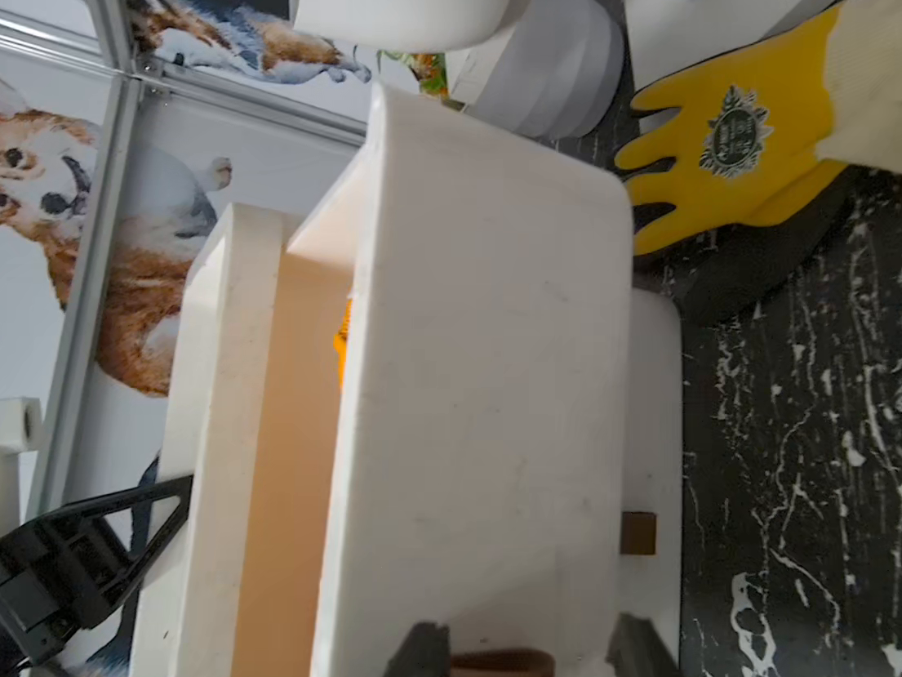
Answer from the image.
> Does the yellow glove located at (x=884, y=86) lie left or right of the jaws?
The answer is right.
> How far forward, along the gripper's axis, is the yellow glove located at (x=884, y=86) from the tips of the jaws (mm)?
That'd be 183 mm.
